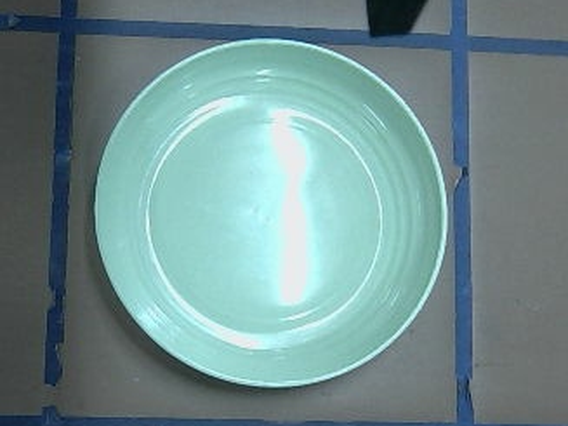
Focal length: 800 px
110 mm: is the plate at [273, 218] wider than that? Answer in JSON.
{"result": true}
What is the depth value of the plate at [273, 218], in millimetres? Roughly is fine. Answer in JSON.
{"result_mm": 482}
